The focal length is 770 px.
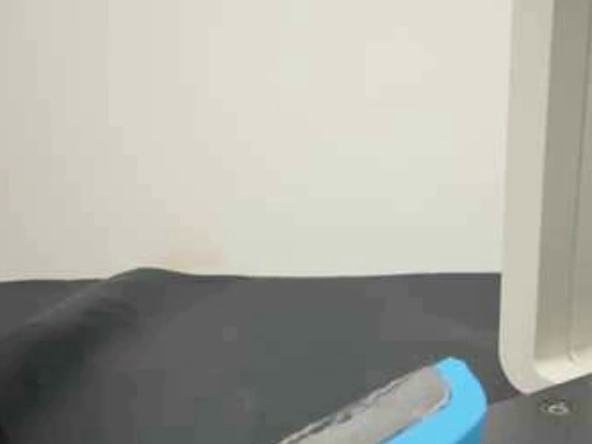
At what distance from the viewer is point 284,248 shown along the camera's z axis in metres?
1.08

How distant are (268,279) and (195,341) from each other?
23.5 cm

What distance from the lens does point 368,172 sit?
40.89 inches

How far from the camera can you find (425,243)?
1.05 meters

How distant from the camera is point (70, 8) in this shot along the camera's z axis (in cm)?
106.2

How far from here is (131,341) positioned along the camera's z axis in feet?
2.86

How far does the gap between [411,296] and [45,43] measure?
22.85 inches

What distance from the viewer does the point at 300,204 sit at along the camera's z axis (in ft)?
3.49

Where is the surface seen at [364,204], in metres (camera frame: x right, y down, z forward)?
(0.093, -0.024, 1.050)

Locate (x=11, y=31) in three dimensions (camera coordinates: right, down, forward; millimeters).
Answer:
(-366, -245, 1081)

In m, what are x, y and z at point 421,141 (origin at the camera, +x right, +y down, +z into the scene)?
(0.165, -0.105, 1.019)

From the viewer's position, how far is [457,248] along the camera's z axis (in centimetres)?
104.6

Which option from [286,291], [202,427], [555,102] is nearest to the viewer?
[555,102]

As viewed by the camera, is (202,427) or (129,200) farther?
(129,200)

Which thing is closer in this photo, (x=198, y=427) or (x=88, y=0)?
(x=198, y=427)

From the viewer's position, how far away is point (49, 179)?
1.12 meters

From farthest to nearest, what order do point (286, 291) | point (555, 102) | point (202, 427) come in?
point (286, 291) > point (202, 427) > point (555, 102)

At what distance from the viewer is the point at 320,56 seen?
3.340 ft

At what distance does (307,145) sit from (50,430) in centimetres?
51.6

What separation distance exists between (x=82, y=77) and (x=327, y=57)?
326 millimetres

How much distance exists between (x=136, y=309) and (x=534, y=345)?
2.389 ft

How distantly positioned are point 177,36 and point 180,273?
31.9 cm

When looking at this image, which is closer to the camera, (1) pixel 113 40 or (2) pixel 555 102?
(2) pixel 555 102
